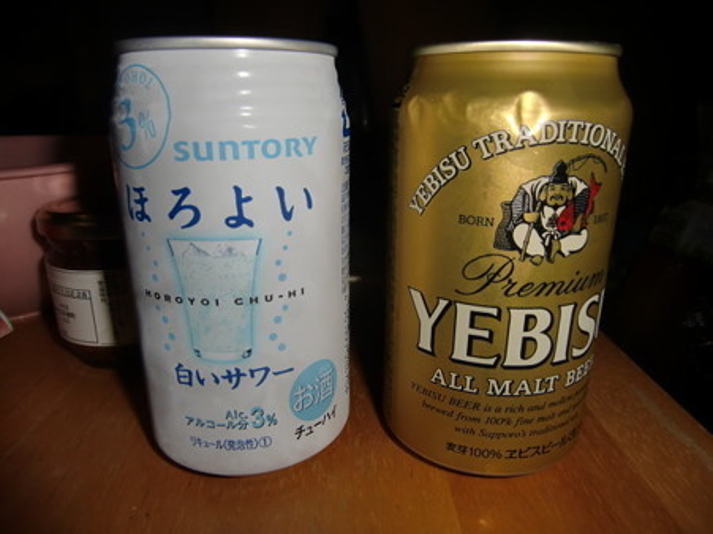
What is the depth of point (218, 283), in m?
0.123
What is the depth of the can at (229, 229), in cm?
15.6
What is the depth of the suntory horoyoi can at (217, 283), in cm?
15.6
